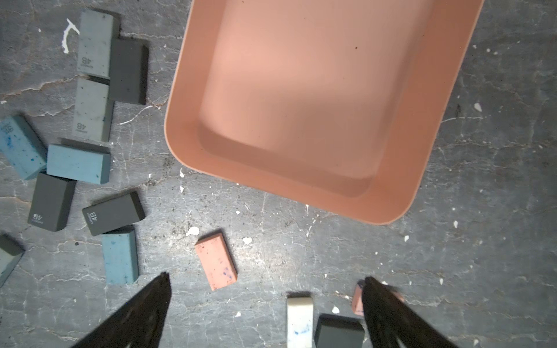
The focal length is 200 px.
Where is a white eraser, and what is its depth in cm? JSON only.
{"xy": [298, 305], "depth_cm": 18.9}
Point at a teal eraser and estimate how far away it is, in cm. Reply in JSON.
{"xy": [119, 241], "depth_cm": 17.2}
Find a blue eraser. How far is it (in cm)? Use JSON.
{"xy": [74, 163], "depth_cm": 16.3}
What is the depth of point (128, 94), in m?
0.160
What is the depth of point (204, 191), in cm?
18.1
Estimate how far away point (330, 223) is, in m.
0.189
